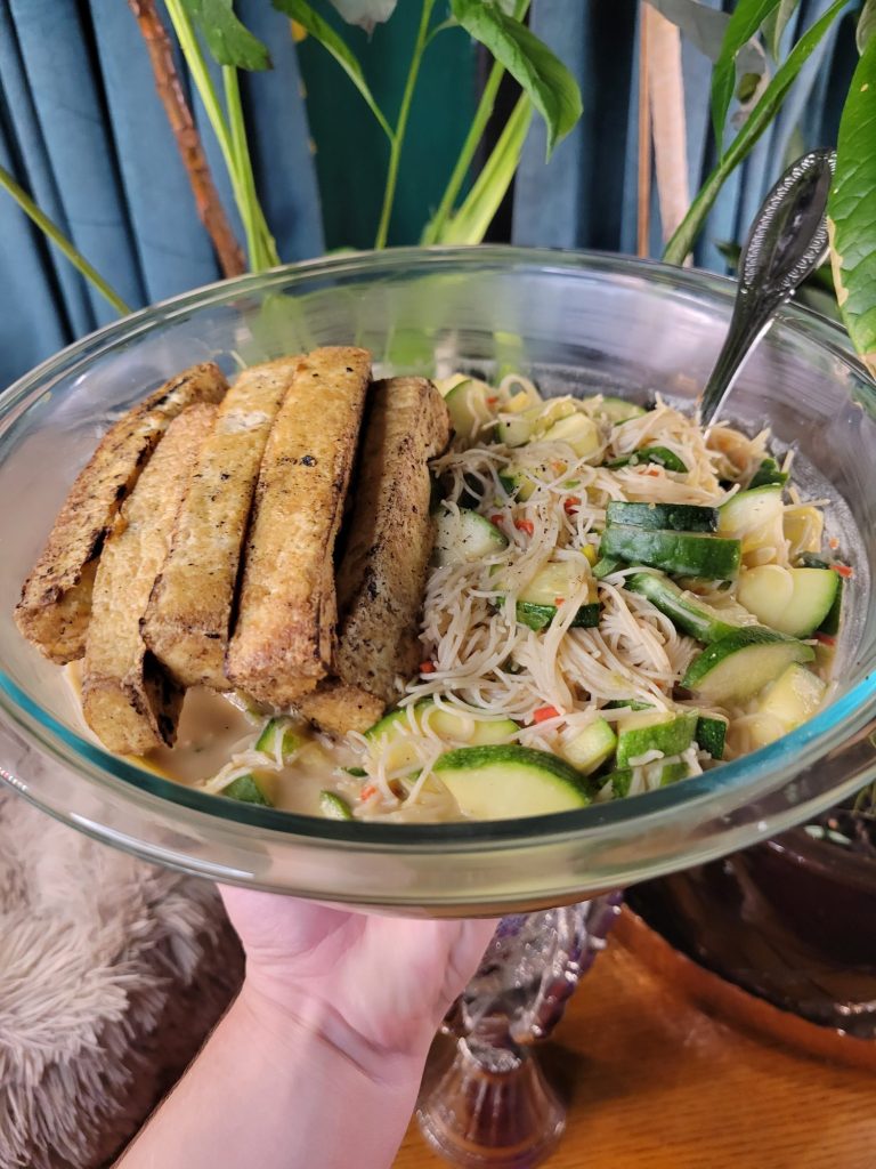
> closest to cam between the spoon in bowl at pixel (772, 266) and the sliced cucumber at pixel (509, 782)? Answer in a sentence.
The sliced cucumber is in front.
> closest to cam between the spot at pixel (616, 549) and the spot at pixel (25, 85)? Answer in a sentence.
The spot at pixel (616, 549) is in front.
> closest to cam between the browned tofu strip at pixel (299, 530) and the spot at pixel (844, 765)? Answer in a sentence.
The spot at pixel (844, 765) is in front.
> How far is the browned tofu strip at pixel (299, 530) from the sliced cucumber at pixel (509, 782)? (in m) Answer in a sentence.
The distance is about 0.09 m.
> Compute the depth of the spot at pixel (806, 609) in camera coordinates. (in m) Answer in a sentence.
That's 0.41 m.
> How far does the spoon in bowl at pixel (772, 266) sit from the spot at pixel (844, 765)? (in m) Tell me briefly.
About 0.20 m.
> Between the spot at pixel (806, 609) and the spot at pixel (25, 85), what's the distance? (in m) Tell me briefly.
0.46 m or so.
